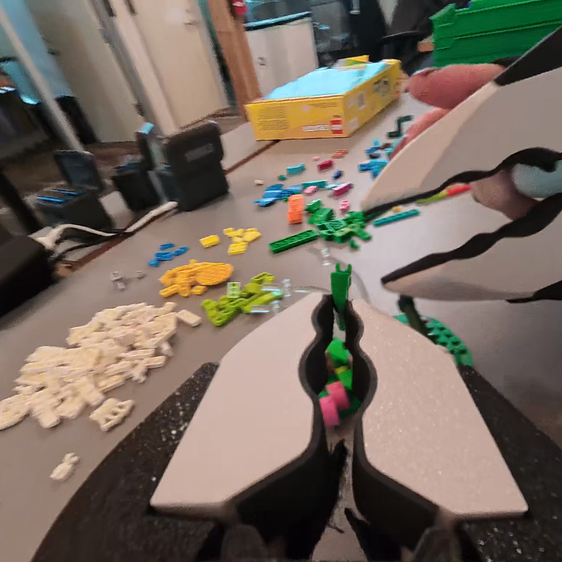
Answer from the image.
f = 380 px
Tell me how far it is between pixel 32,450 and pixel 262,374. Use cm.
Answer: My estimate is 22.8 centimetres.
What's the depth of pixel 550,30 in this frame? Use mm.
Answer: Close to 501 millimetres.
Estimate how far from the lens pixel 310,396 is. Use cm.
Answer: The depth is 8.2 centimetres.
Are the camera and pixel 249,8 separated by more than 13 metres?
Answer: no
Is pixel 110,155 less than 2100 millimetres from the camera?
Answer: no
